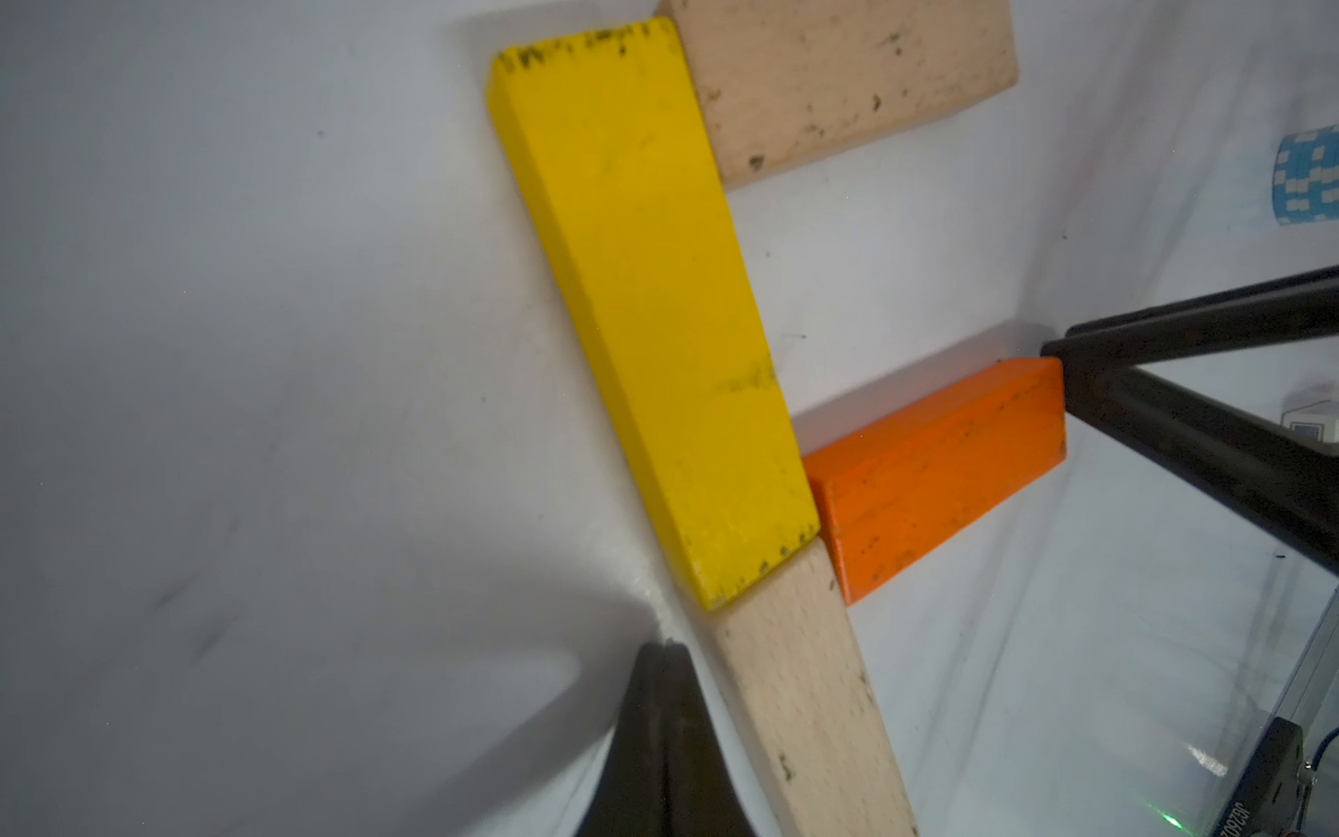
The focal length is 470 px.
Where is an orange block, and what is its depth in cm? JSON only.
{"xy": [941, 460], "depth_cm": 11.0}
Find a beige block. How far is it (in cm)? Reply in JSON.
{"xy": [816, 77], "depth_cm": 8.3}
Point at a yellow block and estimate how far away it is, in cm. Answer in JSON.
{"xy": [593, 102], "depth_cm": 6.7}
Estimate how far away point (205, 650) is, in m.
0.065
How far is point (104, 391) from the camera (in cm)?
5.8
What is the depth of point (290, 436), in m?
0.067
